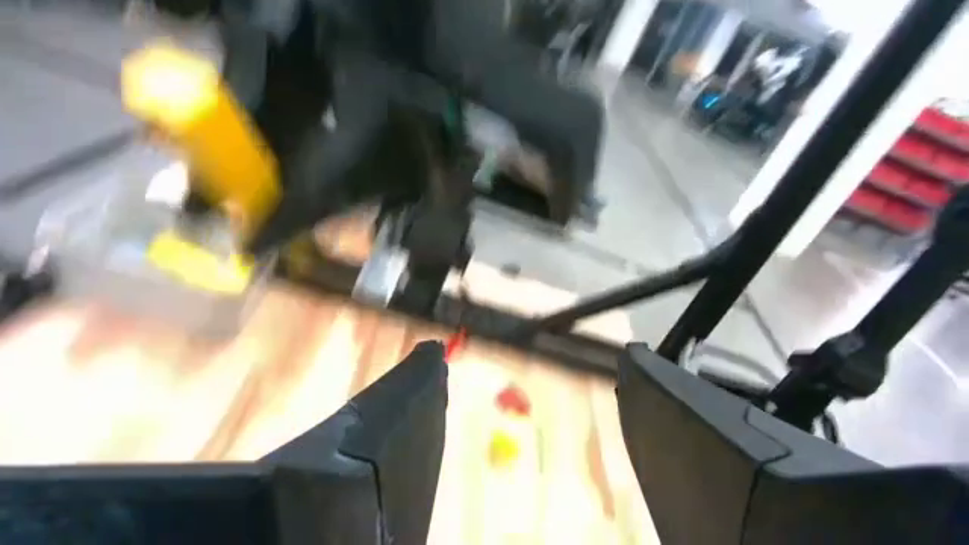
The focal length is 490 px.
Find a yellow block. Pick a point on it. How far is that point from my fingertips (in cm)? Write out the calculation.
Where the fingertips would meet: at (533, 363), depth: about 11.0 cm
Yellow block: at (176, 97), depth: about 13.6 cm
Ahead = object depth - fingertip depth = 13.6 - 11.0 = 2.6 cm
Right of the fingertips: about -9.7 cm
Down from the fingertips: about -6.9 cm
Total distance = sqrt(ahead^2 + right^2 + down^2) = sqrt(2.6^2 + (-9.7)^2 + (-6.9)^2) = 12.2 cm
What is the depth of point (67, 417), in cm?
40.8
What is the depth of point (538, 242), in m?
3.04
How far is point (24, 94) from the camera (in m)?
2.31
